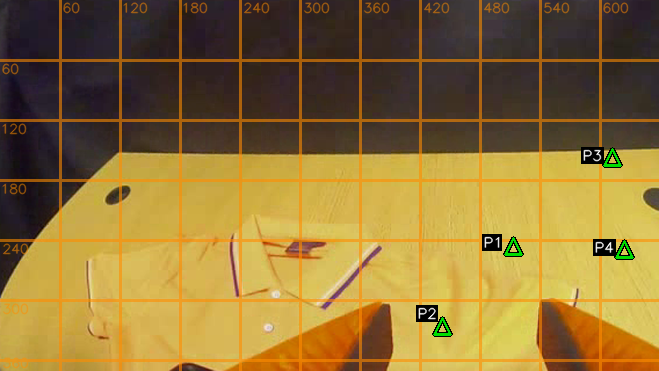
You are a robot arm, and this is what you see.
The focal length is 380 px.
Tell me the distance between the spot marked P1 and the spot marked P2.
They're about 13.4cm apart.
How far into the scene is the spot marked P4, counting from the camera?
It's roughly 29.2cm from the lens.
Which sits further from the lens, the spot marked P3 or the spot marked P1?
The spot marked P3 is more distant.
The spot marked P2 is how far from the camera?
About 29.1cm from the camera.
